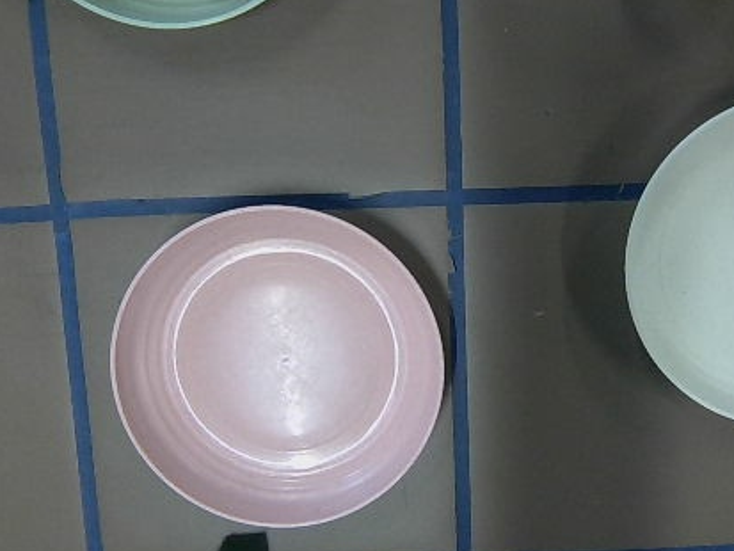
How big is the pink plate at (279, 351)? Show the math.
Physical size ~ 20.5 cm
Edges: (127, 291), (426, 441)
Size in pixels = sqrt((426 - 127)**2 + (441 - 291)**2) = 335 px
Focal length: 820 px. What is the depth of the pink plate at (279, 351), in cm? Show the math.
Depth = focal length * physical size / size in pixels = 820 * 20.5 / 335 = 50.2 cm
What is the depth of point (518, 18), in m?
0.485
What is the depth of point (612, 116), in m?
0.495
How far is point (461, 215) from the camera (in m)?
0.504
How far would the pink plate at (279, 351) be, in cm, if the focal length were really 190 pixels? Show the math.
Depth = focal length * physical size / size in pixels = 190 * 20.5 / 335 = 11.6 cm
